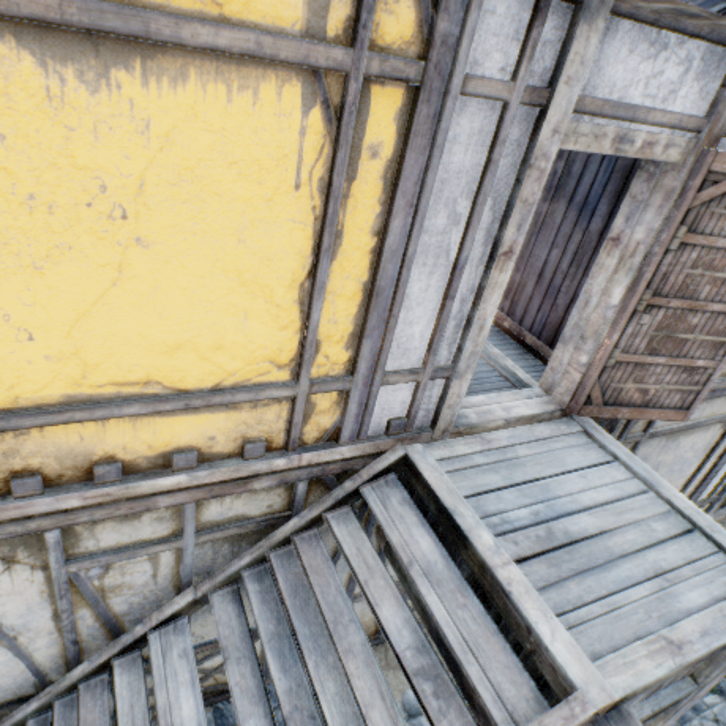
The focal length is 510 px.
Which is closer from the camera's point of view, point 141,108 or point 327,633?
point 141,108

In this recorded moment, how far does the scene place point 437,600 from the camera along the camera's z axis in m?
2.99

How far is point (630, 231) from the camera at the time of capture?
384 cm

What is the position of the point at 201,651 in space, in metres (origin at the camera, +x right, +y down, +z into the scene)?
(-1.36, 2.39, 4.21)

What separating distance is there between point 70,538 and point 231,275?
1.90 metres

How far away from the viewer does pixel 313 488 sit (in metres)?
3.68

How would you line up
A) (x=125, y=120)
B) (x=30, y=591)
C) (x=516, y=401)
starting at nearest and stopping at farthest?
(x=125, y=120) < (x=30, y=591) < (x=516, y=401)

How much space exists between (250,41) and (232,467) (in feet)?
7.65

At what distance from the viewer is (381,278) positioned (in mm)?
2871

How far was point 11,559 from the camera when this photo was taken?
283 cm

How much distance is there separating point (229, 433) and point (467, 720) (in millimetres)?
1954

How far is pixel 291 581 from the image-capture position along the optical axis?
3.41 metres

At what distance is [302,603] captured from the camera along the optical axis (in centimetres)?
330

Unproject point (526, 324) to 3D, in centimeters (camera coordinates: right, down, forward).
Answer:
(178, -44, 570)

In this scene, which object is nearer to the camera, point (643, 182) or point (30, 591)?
point (30, 591)

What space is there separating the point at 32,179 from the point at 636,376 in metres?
4.43

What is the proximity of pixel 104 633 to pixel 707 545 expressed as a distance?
4194 mm

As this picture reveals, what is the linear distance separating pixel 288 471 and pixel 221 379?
0.89 m

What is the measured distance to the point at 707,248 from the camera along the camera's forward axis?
3778mm

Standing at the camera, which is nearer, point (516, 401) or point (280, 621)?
point (280, 621)

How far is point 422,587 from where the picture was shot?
3052 mm

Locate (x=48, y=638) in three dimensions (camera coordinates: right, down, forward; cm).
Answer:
(-214, 186, 334)

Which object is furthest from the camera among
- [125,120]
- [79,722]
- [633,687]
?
[79,722]
